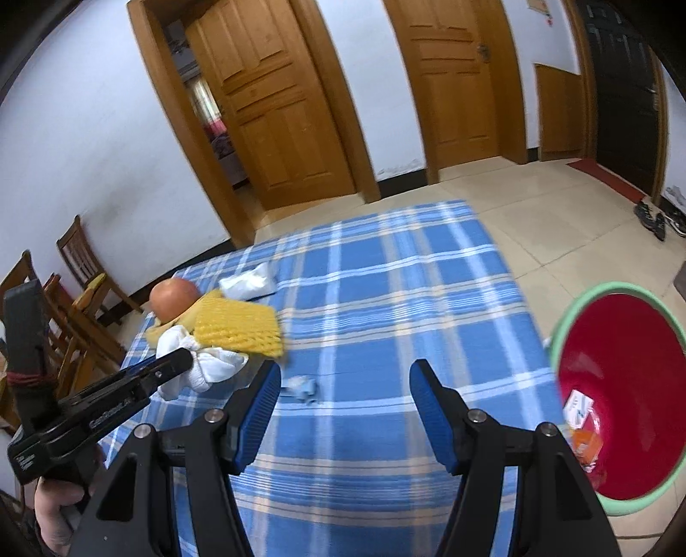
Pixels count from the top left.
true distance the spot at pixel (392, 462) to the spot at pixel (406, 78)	168.4 centimetres
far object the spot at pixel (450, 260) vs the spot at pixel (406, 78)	the spot at pixel (406, 78)
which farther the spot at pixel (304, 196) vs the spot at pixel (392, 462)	the spot at pixel (304, 196)
